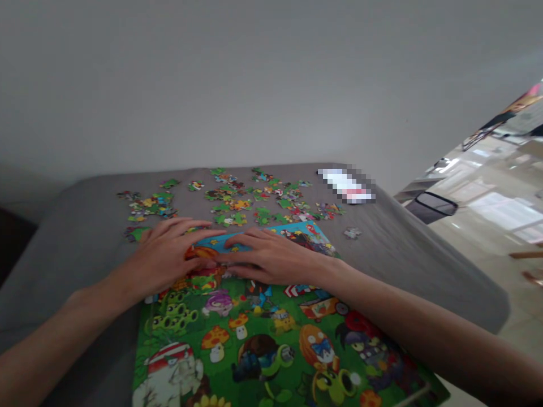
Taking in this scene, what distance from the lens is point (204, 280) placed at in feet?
0.80

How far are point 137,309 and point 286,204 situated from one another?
1.030ft

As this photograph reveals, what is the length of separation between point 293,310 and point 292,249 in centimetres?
10.2

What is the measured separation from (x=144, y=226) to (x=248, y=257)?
0.20m

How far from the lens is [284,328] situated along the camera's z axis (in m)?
0.22

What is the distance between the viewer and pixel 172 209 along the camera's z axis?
0.33 metres

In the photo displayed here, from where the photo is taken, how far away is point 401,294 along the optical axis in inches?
8.67

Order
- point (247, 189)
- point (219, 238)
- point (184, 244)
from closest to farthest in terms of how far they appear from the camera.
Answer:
point (184, 244) < point (219, 238) < point (247, 189)

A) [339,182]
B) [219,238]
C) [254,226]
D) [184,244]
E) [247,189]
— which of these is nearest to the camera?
[184,244]

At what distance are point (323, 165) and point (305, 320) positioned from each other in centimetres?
50.3

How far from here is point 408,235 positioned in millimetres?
372

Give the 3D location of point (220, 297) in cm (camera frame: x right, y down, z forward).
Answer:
(-6.8, 16.3, 23.2)

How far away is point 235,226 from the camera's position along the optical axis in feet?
1.08

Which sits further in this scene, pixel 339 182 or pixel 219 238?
pixel 339 182

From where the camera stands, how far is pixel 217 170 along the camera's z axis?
434 millimetres

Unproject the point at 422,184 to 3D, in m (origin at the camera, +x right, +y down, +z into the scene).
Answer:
(0.947, -0.157, 1.205)

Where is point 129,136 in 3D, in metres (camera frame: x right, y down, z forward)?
(-0.768, -0.486, 0.936)

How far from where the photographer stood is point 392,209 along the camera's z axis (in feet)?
1.41

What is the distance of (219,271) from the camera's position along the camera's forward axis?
259 millimetres

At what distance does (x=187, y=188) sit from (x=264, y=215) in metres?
0.18

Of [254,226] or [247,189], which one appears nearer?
[254,226]

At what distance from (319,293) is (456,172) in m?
5.57
